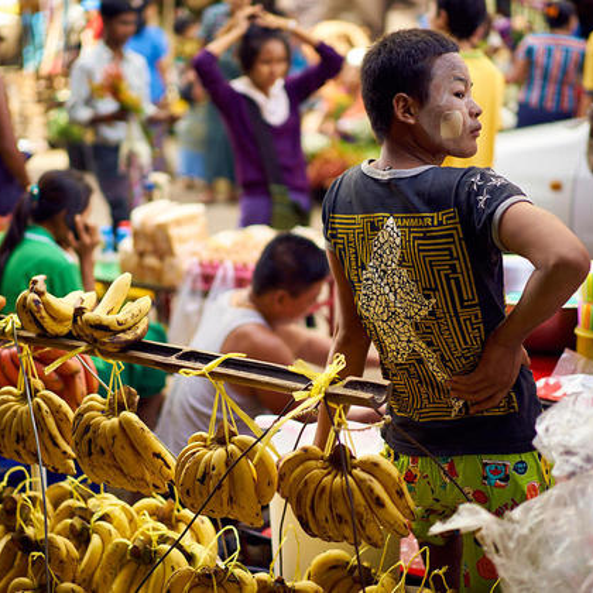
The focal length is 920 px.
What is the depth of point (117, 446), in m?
1.921
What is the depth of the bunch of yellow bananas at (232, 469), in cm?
175.1
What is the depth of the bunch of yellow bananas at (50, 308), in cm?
195.5
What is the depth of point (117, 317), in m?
1.931
